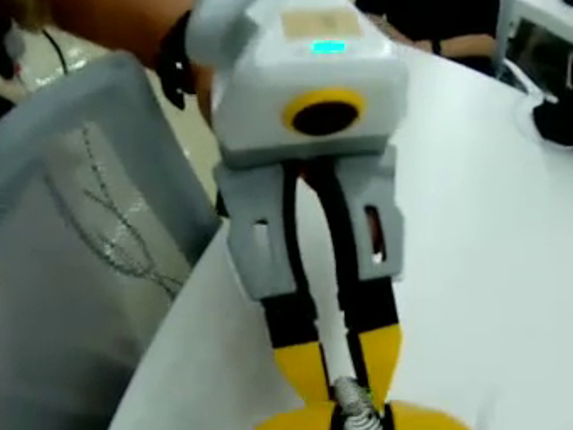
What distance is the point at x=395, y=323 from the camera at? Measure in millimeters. approximately 147 millimeters
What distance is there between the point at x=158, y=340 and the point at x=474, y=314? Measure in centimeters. approximately 24.4 centimeters
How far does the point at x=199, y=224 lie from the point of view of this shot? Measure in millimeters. approximately 283 millimeters
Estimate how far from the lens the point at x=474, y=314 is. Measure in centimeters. approximately 24.6 centimeters
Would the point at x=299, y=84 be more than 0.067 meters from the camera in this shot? yes
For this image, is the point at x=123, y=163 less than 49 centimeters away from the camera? yes
